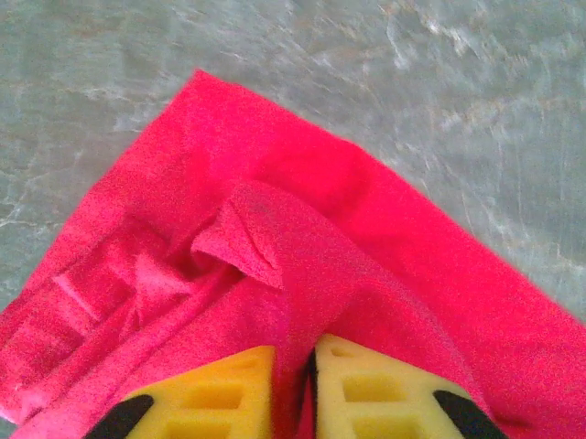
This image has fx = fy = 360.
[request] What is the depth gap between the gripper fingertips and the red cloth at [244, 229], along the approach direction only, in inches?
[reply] 1.8
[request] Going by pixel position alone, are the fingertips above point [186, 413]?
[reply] yes
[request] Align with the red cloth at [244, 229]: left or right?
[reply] left
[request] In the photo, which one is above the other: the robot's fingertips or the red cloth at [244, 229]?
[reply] the red cloth at [244, 229]
